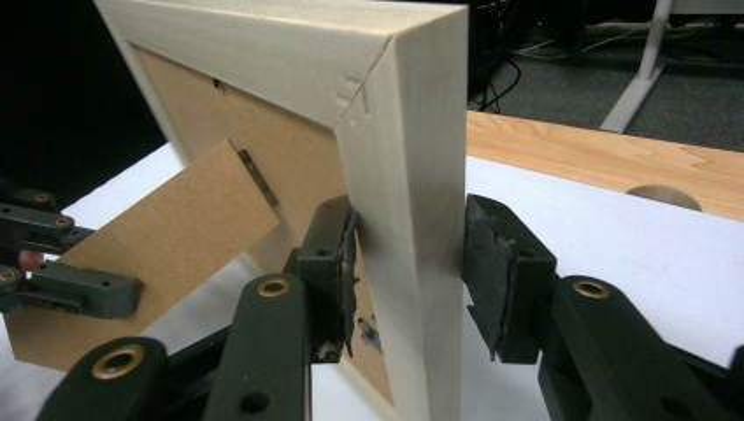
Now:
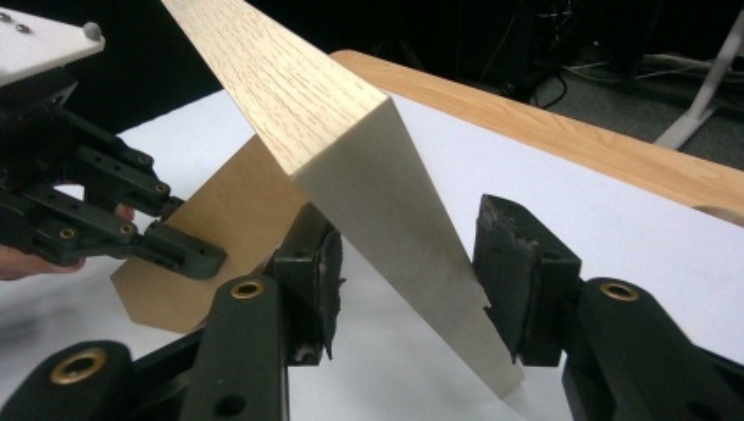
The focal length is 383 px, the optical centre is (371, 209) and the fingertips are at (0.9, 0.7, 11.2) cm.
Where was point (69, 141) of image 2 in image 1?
out of view
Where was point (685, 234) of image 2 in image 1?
[620, 222]
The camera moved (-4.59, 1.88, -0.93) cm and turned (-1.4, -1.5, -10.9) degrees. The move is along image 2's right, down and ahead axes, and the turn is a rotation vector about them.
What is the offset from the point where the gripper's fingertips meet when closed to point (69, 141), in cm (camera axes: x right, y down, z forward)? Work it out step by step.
In image 1: out of view, so can't triangulate
Estimated depth ≈ 19.9 cm
Right of the camera ≈ -15.9 cm
Down from the camera ≈ -3.6 cm
Offset = (right, down, depth) - fingertips = (-15.9, -3.6, 19.9) - (0.9, 0.7, 11.2) = (-16.8, -4.3, 8.7) cm
If I closed now, would that point be between the fingertips? no
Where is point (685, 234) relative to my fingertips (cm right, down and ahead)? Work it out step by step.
In image 1: (620, 222)
Lens distortion: small
With the camera's turn undone = (620, 222) rotated by (1.4, 1.5, 10.9) degrees = (628, 261)
Parallax in x = 628 - 685 = -57 px
Pixels from centre = 628 - 371 = 257 px
Depth = (focal length * move right - pixels from centre * move ahead) / parallax = (383 * (-4.59) - 257 * (-0.93)) / (-57) = (-1757.97 - (-239.01)) / (-57) = -1518.96 / (-57) = 26.6 cm
Right of the camera ≈ 22.0 cm
Down from the camera ≈ 1.7 cm
Offset = (right, down, depth) - fingertips = (22.0, 1.7, 26.6) - (0.9, 0.7, 11.2) = (21.1, 1.0, 15.4) cm
If I closed now, would that point be between the fingertips? no
